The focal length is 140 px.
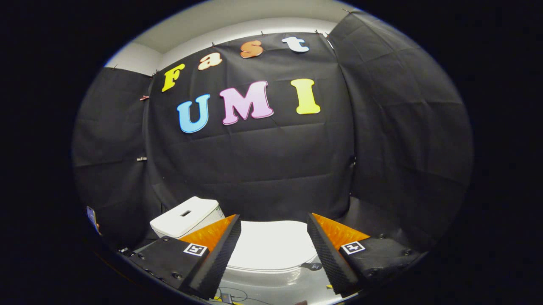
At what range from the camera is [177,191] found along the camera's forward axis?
41.59 inches

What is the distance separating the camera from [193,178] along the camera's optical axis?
1.027m

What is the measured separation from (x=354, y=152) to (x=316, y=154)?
0.313 m

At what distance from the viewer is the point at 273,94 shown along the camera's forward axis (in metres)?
0.886

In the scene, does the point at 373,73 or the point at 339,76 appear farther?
the point at 339,76

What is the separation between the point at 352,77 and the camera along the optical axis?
0.712 m

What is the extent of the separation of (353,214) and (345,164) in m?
0.568

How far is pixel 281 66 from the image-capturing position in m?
0.843

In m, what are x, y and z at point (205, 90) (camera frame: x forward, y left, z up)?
(0.897, 0.578, 0.616)

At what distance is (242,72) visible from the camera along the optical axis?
864mm

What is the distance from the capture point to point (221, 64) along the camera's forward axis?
85.1cm

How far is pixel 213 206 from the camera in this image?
60.5 cm

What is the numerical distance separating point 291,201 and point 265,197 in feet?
0.698

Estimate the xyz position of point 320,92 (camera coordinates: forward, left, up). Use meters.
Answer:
(0.864, -0.333, 0.524)

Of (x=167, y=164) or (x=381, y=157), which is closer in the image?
(x=381, y=157)

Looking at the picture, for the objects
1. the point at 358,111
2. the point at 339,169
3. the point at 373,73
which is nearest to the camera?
the point at 373,73

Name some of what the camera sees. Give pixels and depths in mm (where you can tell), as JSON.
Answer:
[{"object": "white glossy closed toilet lid", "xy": [271, 248], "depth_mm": 460}, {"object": "tank", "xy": [186, 215]}]

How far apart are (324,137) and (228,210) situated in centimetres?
105.3
